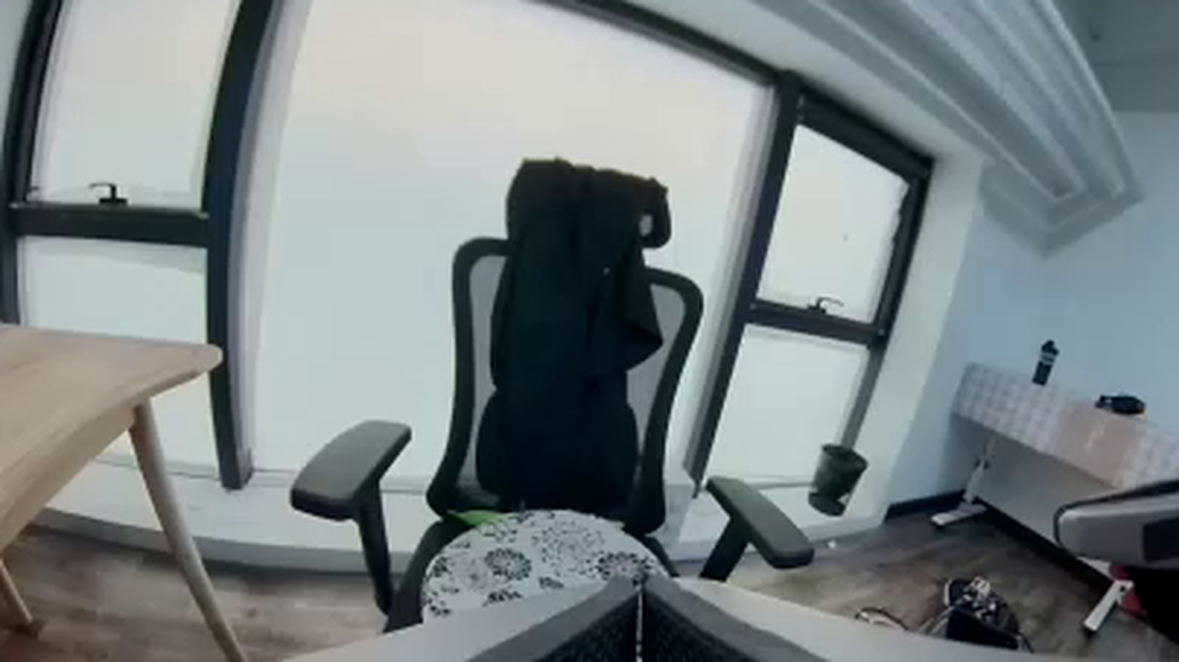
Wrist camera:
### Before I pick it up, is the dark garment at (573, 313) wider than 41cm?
no

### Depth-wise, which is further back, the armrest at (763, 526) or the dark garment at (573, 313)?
dark garment

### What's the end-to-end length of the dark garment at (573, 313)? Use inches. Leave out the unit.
28.2

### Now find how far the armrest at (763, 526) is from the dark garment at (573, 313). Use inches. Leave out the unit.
20.2

